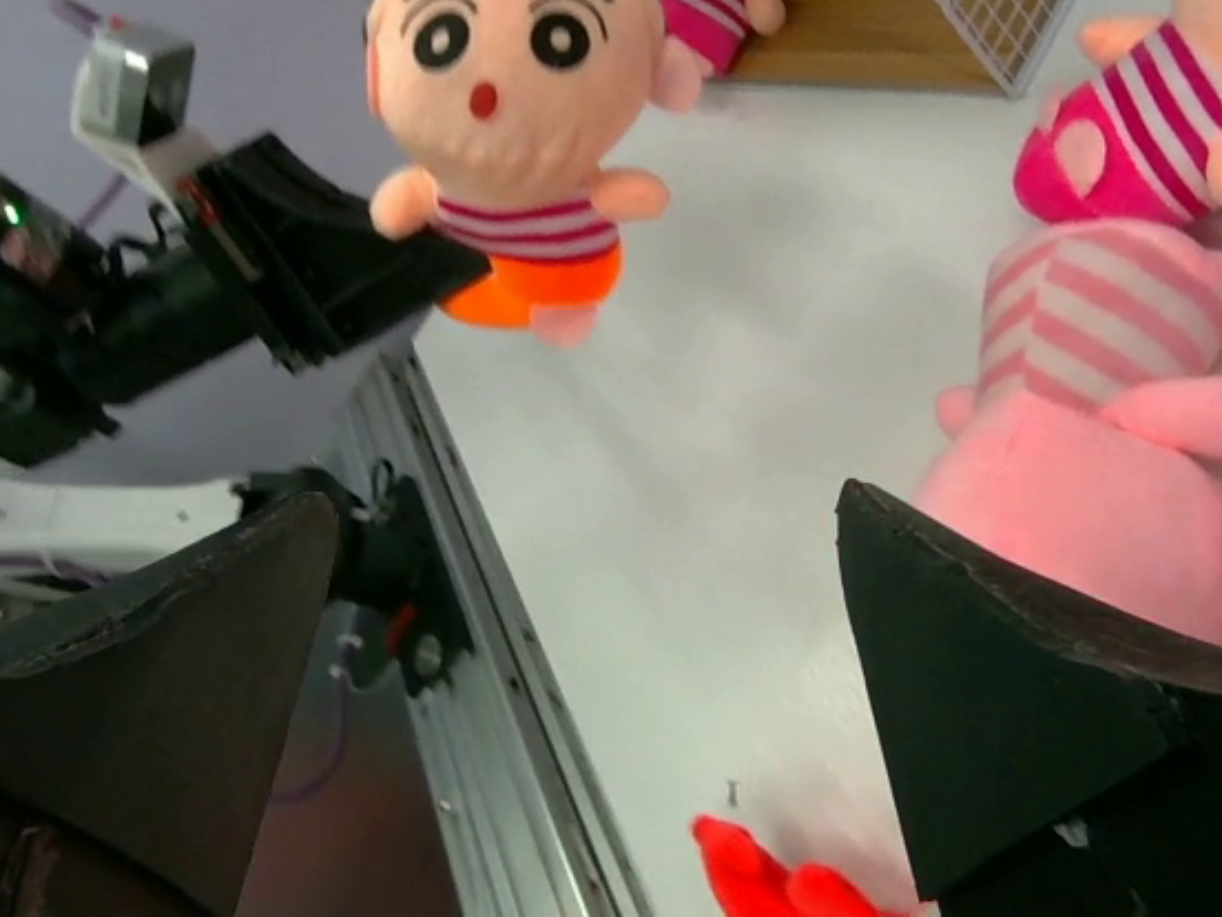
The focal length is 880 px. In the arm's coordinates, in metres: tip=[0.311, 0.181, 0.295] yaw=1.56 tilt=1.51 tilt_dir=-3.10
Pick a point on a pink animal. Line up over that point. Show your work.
Pink animal: at (1068, 472)
Spot straight below the gripper: (1118, 764)
Error right in the picture ≈ 0.031 m, ignoring height (the point only appears left of the landing spot because of the viewpoint)
Error up in the picture ≈ 0.077 m
Picture right, in the arm's axes = (cos(yaw), sin(yaw)) = (cos(1.56), sin(1.56)) = (0.011, 1.000)
Picture up, in the arm's axes = (-sin(yaw), cos(yaw)) = (-1.000, 0.011)
Move = error right * picture right + error up * picture up = 0.031 * (0.011, 1.000) + 0.077 * (-1.000, 0.011) = (-0.077, 0.032) m
Target = tip + move = (0.311, 0.181) + (-0.077, 0.032) = (0.234, 0.213) m
Distance to move = sqrt((-0.077)^2 + 0.032^2) = 0.083 m
Lined up before moving (within 0.02 m)? 0.083 >= 0.02, so no
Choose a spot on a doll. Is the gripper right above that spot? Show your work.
Doll: at (523, 47)
Spot straight below the gripper: (1118, 764)
Error right in the picture ≈ -0.053 m
Error up in the picture ≈ 0.210 m
Picture right, in the arm's axes = (cos(yaw), sin(yaw)) = (cos(1.56), sin(1.56)) = (0.011, 1.000)
Picture up, in the arm's axes = (-sin(yaw), cos(yaw)) = (-1.000, 0.011)
Move = error right * picture right + error up * picture up = -0.053 * (0.011, 1.000) + 0.210 * (-1.000, 0.011) = (-0.211, -0.051) m
Target = tip + move = (0.311, 0.181) + (-0.211, -0.051) = (0.100, 0.130) m
Distance to move = sqrt((-0.211)^2 + (-0.051)^2) = 0.217 m
Lined up (within 0.02 m)? 0.217 >= 0.02, so no
